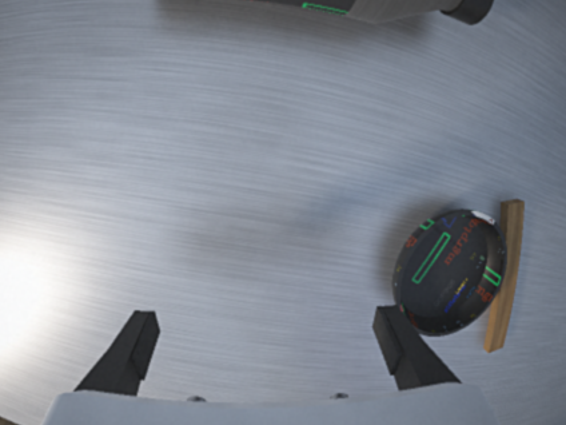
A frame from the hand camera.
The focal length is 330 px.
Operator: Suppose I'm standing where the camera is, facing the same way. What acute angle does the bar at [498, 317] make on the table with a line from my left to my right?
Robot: 81 degrees
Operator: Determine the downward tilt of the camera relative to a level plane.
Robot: 75 degrees
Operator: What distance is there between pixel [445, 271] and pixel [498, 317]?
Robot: 6.4cm
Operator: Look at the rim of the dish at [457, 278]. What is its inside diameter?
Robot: 6.9cm
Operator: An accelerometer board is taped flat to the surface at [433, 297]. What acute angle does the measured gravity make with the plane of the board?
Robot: 90 degrees
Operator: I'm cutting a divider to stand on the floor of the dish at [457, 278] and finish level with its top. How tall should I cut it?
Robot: 1.3cm
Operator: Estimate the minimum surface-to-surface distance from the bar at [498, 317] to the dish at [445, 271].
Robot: 0.8cm
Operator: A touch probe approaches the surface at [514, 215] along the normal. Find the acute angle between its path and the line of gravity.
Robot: 2 degrees
